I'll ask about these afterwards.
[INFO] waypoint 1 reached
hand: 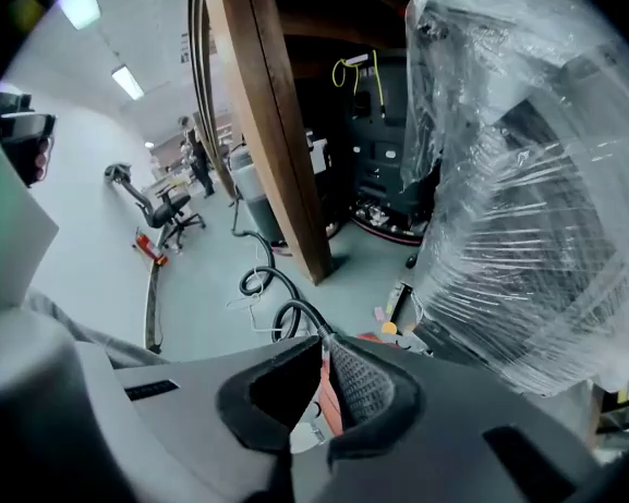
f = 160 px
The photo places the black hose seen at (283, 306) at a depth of 0.748 meters.
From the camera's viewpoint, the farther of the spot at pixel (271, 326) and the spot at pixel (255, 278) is the spot at pixel (255, 278).
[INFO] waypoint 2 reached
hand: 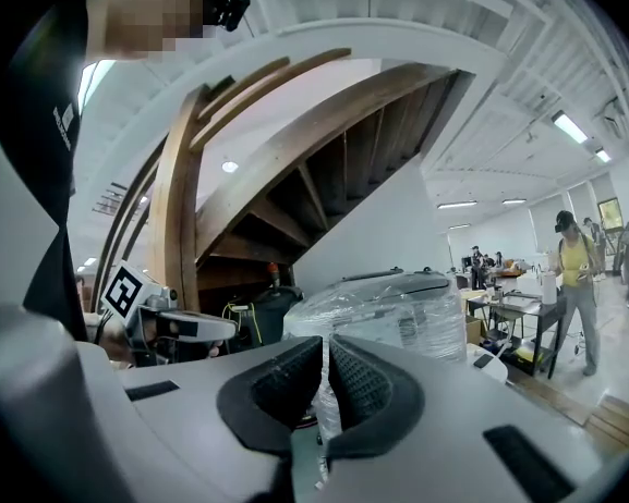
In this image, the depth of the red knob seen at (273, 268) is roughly 1.180 meters.
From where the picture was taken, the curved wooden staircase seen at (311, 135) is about 0.612 meters away.
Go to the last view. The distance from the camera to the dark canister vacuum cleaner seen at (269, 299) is 1.084 meters.
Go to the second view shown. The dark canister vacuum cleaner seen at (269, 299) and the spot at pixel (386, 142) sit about 1.516 meters from each other.
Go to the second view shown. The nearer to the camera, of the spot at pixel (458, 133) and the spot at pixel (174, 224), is the spot at pixel (174, 224).
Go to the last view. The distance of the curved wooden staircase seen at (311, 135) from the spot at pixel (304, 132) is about 0.038 meters.
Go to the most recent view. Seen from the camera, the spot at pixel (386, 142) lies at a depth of 1.125 meters.
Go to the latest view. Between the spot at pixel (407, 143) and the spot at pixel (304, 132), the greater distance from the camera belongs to the spot at pixel (407, 143).
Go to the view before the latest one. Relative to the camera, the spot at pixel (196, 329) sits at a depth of 0.892 meters.
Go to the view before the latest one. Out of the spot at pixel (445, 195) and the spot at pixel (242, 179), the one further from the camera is the spot at pixel (242, 179).
